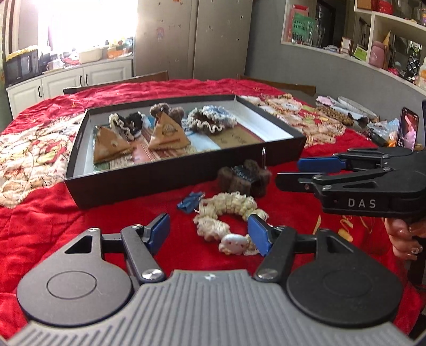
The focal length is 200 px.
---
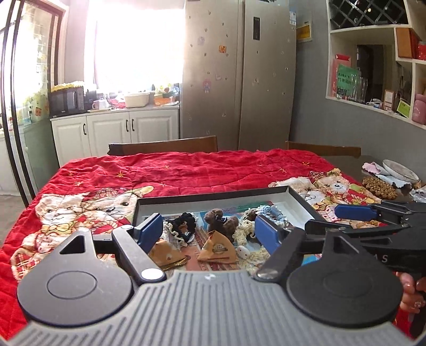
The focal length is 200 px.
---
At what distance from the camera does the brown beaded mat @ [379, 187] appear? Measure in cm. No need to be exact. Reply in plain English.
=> The camera depth at the brown beaded mat @ [379, 187] is 49 centimeters.
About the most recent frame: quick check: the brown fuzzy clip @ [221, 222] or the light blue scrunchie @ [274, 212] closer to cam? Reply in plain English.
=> Of the two, the brown fuzzy clip @ [221, 222] and the light blue scrunchie @ [274, 212], the one nearest the camera is the brown fuzzy clip.
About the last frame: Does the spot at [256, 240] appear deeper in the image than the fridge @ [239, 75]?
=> No.
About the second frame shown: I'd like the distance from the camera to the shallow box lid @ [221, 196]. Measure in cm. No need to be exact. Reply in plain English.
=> Seen from the camera, the shallow box lid @ [221, 196] lies at a depth of 38 centimeters.
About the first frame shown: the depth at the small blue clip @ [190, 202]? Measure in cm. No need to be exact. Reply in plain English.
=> Along the camera's viewing axis, the small blue clip @ [190, 202] is 20 centimeters out.
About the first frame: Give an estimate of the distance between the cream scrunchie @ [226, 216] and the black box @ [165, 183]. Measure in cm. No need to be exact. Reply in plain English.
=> The cream scrunchie @ [226, 216] and the black box @ [165, 183] sit about 7 centimeters from each other.
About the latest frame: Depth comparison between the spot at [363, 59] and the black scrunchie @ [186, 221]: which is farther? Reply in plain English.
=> When the spot at [363, 59] and the black scrunchie @ [186, 221] are compared by camera distance, the farther is the spot at [363, 59].
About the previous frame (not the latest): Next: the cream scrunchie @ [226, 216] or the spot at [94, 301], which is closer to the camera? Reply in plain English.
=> Comparing the cream scrunchie @ [226, 216] with the spot at [94, 301], the nearer to the camera is the spot at [94, 301].
